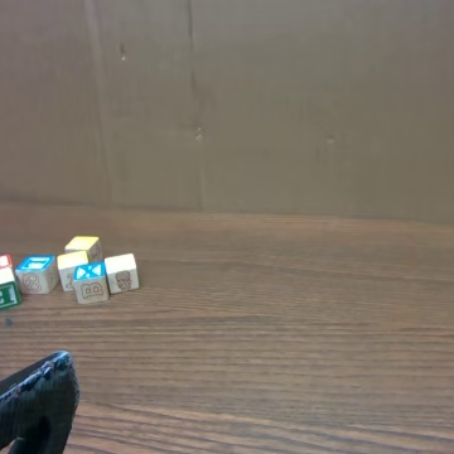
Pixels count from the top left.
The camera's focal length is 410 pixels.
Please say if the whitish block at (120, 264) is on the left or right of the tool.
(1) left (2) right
(1) left
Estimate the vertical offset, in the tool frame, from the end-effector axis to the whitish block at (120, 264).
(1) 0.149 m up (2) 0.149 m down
(2) 0.149 m down
